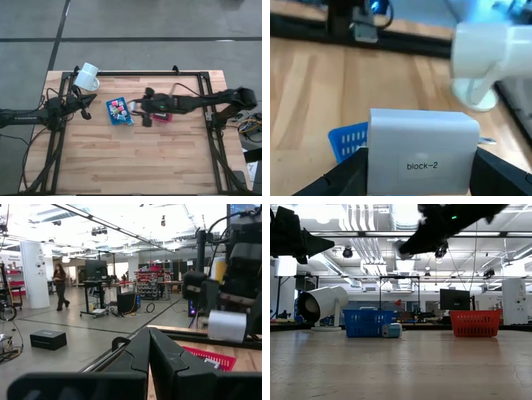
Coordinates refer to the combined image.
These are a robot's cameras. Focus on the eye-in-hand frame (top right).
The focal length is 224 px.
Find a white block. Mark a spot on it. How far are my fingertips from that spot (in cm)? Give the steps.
Where the fingertips would meet: at (422, 158), depth: about 10.9 cm
White block: at (421, 160), depth: about 9.2 cm
Ahead = object depth - fingertip depth = 9.2 - 10.9 = -1.7 cm
Right of the fingertips: about -0.2 cm
Down from the fingertips: about -0.2 cm
Distance = sqrt(ahead^2 + right^2 + down^2) = sqrt((-1.7)^2 + (-0.2)^2 + (-0.2)^2) = 1.7 cm
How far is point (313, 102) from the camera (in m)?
0.376
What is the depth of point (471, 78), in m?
0.436
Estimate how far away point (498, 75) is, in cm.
40.9
